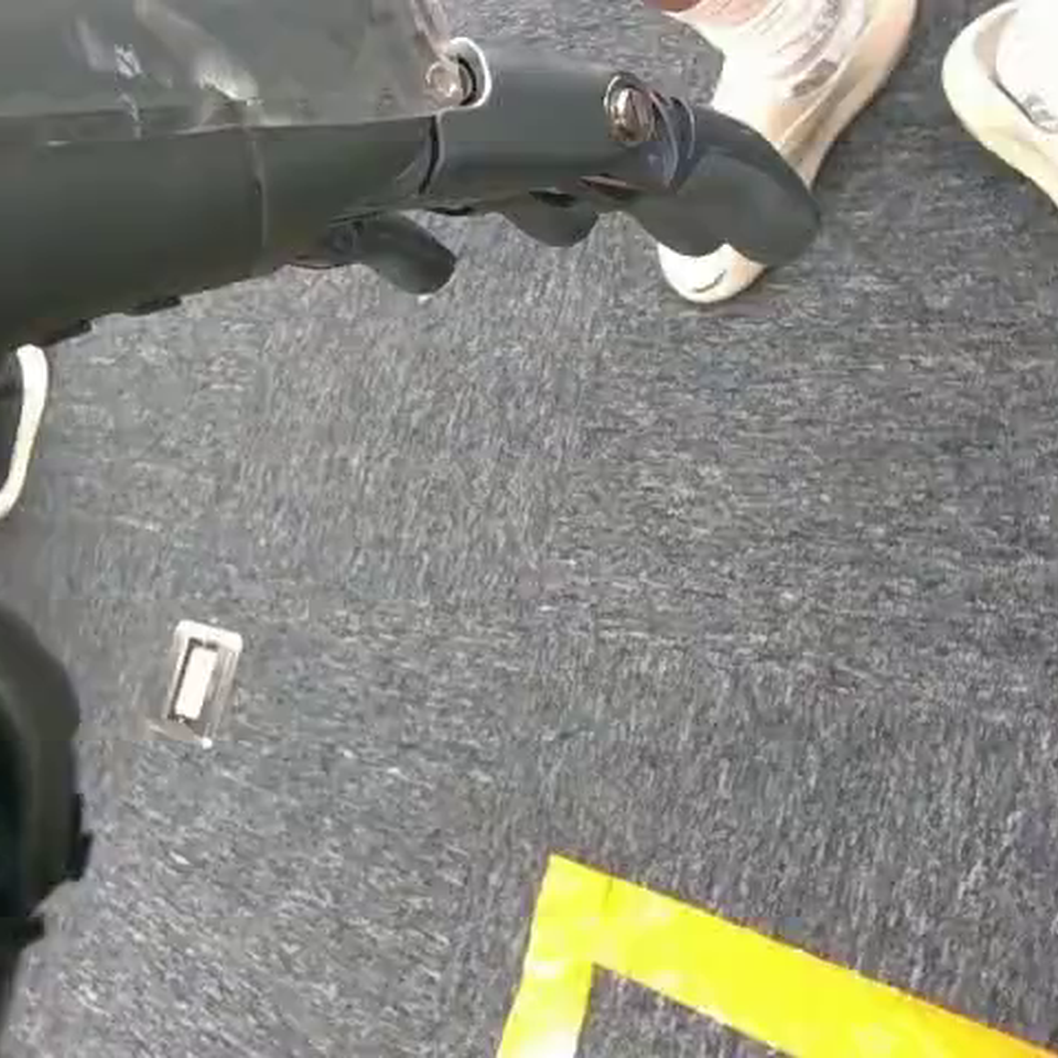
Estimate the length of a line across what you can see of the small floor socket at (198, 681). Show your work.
Real size ≈ 12.1 cm
Endpoints: (184, 739), (212, 626)
Size in pixels = √((212 − 184)² + (739 − 626)²) = 116 px
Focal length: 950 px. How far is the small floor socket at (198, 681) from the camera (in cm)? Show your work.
Distance = focal length × real size / size in pixels = 950 × 12.1 / 116 = 99.1 cm
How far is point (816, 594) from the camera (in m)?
0.653
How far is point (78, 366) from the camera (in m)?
1.315
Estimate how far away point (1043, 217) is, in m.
0.640
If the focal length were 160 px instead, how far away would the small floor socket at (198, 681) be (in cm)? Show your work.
Distance = focal length × real size / size in pixels = 160 × 12.1 / 116 = 16.7 cm
